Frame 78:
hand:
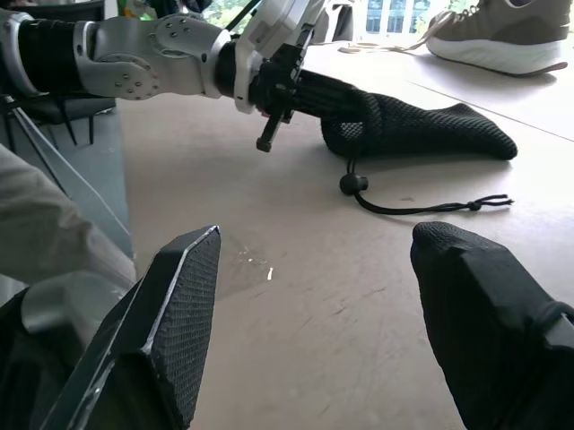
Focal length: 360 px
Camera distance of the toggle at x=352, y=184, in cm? approximately 24.5 cm
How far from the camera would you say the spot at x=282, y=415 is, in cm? approximately 12.5 cm
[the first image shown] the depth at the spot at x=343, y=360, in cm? approximately 14.2 cm
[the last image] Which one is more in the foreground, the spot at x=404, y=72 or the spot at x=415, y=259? the spot at x=415, y=259
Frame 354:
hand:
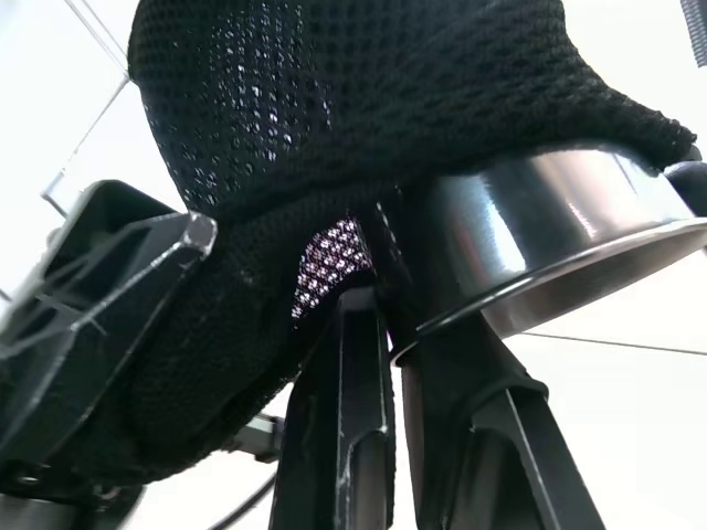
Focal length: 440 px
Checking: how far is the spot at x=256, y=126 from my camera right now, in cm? approximately 7.5 cm
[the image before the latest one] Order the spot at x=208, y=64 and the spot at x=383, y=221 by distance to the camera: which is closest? the spot at x=383, y=221
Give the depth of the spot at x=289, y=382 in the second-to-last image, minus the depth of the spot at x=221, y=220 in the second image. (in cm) 6.6 cm
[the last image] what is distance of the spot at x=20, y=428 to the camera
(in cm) approximately 6.7 cm
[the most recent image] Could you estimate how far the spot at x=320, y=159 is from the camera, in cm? approximately 6.9 cm
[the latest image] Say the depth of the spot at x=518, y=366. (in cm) approximately 6.3 cm
